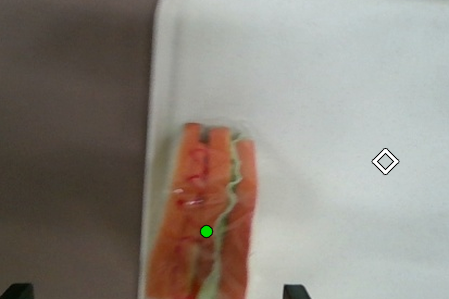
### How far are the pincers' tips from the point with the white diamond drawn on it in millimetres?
168 millimeters

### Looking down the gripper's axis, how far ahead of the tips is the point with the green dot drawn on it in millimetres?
42 millimeters

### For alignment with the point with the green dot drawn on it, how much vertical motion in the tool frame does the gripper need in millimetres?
9 millimeters up

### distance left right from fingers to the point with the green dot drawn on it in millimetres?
18 millimeters to the right

